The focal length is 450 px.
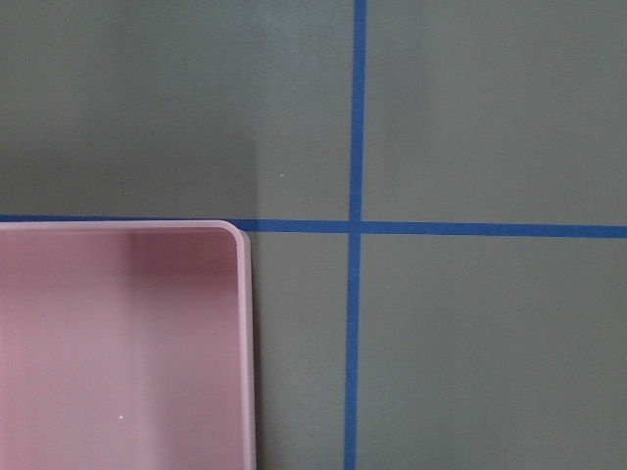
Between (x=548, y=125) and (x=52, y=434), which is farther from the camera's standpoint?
(x=52, y=434)

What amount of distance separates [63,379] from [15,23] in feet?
0.98

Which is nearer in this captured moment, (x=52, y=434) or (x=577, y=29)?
(x=577, y=29)

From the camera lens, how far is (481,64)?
0.36 metres

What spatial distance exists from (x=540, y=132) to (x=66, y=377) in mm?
438

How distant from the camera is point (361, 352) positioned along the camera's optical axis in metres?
0.37

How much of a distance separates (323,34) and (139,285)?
0.831ft

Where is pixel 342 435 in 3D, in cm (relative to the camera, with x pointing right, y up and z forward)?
(2.3, -16.8, 37.8)

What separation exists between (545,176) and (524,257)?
0.216ft

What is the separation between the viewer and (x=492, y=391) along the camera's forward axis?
1.218 ft

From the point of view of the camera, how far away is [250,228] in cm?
37.2

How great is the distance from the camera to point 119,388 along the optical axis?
1.247ft

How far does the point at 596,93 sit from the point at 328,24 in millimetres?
218

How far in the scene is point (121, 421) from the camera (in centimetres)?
38.1

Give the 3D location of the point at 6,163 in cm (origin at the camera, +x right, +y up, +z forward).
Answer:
(-25.8, 5.9, 37.8)

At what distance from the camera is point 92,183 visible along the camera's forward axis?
0.38 m

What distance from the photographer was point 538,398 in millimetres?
370

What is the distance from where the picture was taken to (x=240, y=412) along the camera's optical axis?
37.7 cm

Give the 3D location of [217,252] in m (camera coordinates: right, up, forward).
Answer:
(-0.080, -0.015, 0.372)

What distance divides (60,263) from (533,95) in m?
0.41
